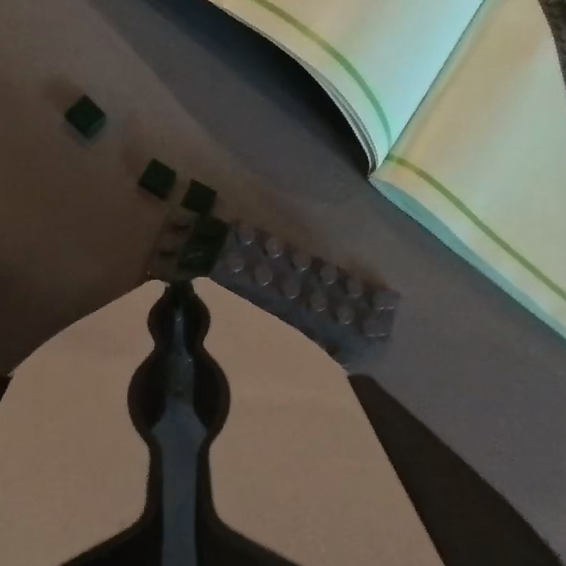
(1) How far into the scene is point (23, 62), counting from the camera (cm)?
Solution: Close to 14.7 cm.
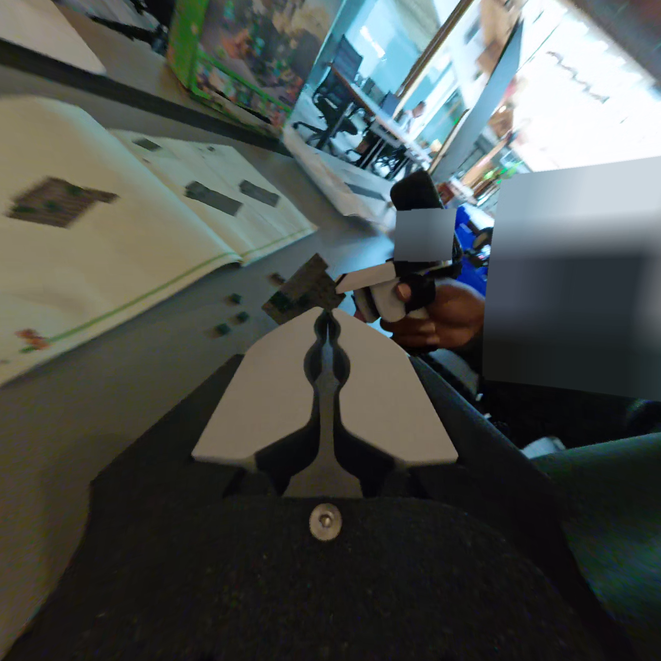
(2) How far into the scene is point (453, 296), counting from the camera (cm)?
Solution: Close to 29.8 cm.
